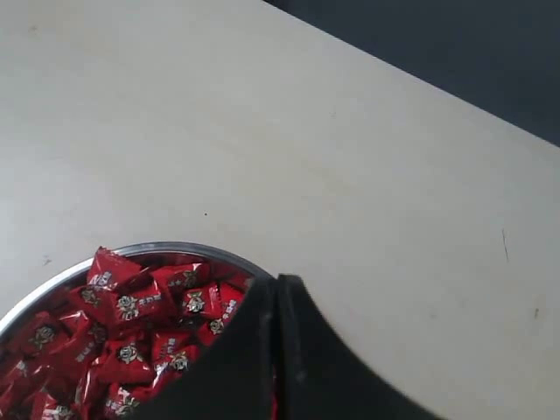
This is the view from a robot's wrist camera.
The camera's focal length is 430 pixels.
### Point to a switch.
No switch visible.

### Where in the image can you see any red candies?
(x=132, y=305)

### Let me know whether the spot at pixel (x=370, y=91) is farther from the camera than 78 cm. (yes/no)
No.

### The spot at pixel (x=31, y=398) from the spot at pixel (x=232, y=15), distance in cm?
41.5 cm.

